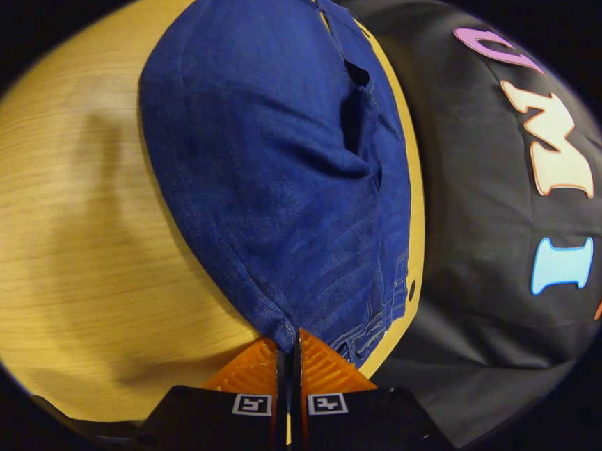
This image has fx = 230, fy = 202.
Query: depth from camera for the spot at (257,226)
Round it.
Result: It's about 13 cm away.
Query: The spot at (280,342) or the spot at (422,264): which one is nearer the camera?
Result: The spot at (280,342), by the look of it.
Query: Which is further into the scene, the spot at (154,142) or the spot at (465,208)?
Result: The spot at (465,208), I'd say.
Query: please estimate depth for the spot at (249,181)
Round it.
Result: Estimated at 12 cm.
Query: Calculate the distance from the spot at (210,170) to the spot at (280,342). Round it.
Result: Estimated: 12 cm.
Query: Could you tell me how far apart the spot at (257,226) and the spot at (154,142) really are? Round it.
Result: It comes to 8 cm.
